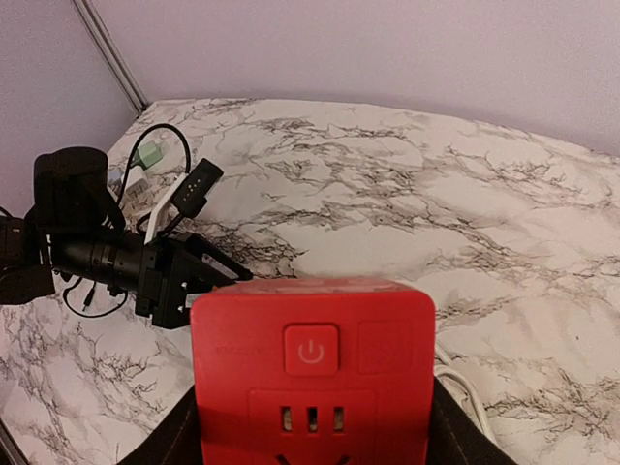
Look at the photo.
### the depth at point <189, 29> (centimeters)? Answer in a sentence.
Point <189, 29> appears at a camera distance of 51.9cm.

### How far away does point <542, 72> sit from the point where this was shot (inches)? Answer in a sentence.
Point <542, 72> sits 13.2in from the camera.

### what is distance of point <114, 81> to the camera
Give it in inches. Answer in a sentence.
Looking through the camera, point <114, 81> is about 26.3in away.

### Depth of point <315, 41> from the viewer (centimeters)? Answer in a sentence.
From where the picture was taken, point <315, 41> is about 46.0cm away.

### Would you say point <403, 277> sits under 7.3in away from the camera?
no

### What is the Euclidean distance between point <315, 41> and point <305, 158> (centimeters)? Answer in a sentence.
Point <305, 158> lies at a distance from point <315, 41> of about 19.2cm.

